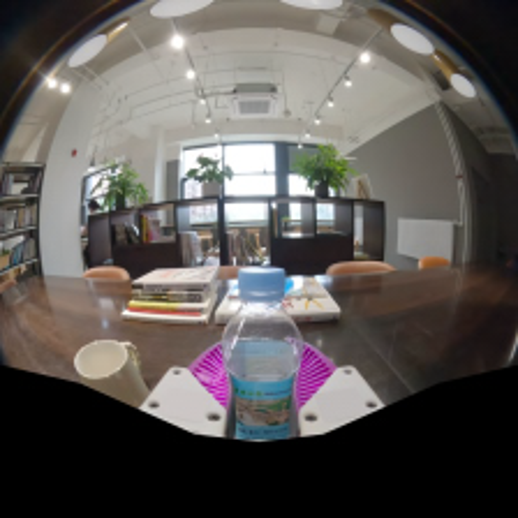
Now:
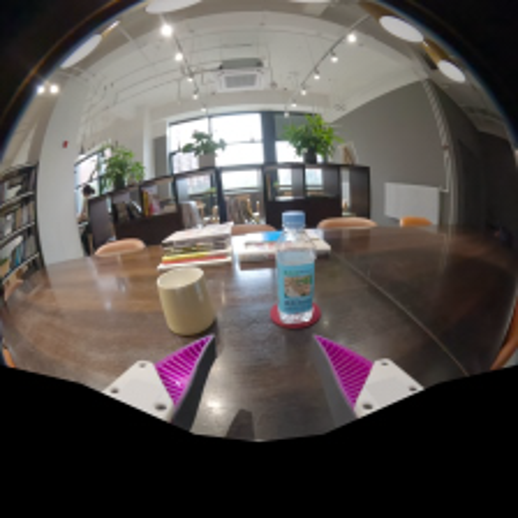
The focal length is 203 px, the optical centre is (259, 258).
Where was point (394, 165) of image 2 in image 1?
[407, 199]
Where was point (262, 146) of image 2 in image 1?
[275, 179]
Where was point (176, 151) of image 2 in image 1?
[187, 177]
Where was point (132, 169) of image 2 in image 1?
[135, 191]
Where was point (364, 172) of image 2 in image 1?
[378, 207]
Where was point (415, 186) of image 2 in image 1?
[428, 220]
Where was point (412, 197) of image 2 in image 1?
[426, 233]
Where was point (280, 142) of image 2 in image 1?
[293, 174]
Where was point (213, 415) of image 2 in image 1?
out of view
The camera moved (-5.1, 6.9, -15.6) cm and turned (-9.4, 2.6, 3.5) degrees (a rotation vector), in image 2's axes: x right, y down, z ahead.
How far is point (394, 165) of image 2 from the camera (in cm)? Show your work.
In image 1: (407, 199)
Lens distortion: too large to triangulate
Depth by eye ≈ 313.3 cm
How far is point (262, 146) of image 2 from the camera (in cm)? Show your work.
In image 1: (275, 179)
Lens distortion: too large to triangulate
Depth by eye ≈ 578.7 cm
